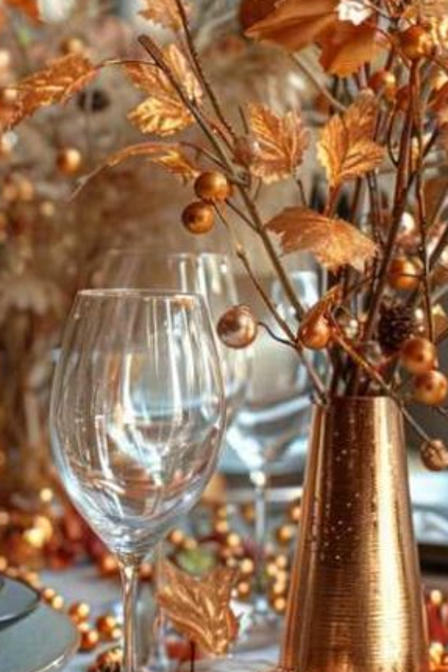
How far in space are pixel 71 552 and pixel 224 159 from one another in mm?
548

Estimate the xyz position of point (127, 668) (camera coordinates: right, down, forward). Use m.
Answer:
(-0.04, 0.15, 0.88)

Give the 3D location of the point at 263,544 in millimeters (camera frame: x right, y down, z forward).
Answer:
(24, 129, 1213)

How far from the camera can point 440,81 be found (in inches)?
36.0

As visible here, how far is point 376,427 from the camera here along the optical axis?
92cm

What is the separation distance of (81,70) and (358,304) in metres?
0.18

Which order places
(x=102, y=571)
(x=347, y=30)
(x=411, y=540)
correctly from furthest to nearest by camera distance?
(x=102, y=571), (x=411, y=540), (x=347, y=30)

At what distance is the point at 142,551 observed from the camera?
2.93ft

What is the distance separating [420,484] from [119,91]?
361 millimetres

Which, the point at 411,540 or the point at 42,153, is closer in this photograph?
the point at 411,540

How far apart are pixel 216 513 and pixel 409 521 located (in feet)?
1.52

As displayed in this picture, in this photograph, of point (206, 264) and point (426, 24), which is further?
point (206, 264)

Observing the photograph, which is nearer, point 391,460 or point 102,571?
point 391,460

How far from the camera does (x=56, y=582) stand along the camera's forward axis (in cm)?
131

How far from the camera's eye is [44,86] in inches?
34.1

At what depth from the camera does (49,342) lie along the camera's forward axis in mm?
1498

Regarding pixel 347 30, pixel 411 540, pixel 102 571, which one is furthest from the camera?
pixel 102 571

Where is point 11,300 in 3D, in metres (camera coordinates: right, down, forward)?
(-0.16, -0.03, 1.42)

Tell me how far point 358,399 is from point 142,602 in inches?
12.5

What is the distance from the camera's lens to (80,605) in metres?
1.11

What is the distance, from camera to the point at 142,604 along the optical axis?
1181 mm

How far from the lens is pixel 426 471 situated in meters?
1.49

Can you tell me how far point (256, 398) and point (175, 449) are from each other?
0.28 meters
